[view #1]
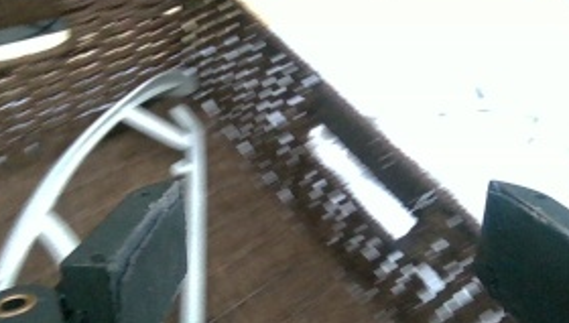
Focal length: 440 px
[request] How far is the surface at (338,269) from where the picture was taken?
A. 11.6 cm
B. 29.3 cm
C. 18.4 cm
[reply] B. 29.3 cm
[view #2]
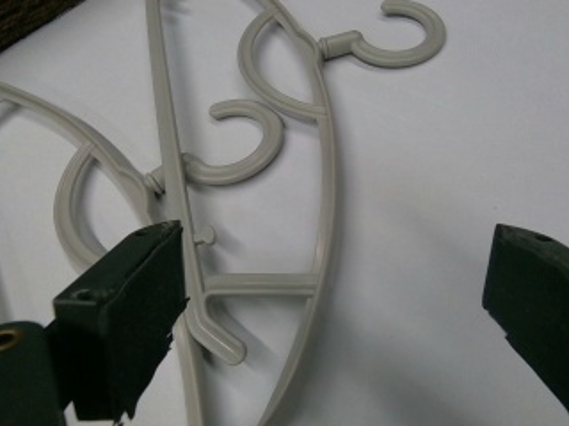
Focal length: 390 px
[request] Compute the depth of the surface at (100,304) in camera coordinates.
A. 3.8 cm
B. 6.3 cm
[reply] B. 6.3 cm
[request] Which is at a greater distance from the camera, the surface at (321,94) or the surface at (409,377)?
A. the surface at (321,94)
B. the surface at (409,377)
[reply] A. the surface at (321,94)
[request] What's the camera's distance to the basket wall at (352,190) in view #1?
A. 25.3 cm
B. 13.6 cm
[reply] A. 25.3 cm
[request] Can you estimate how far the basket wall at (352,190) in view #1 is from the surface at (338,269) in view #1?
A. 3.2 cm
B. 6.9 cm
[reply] B. 6.9 cm
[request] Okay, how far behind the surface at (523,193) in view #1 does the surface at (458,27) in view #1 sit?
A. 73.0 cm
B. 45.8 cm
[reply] B. 45.8 cm
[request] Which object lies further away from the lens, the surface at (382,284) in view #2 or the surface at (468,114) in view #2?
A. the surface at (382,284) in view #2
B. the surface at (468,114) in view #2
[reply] B. the surface at (468,114) in view #2
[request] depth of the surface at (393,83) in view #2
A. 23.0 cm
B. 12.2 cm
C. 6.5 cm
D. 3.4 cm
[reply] A. 23.0 cm
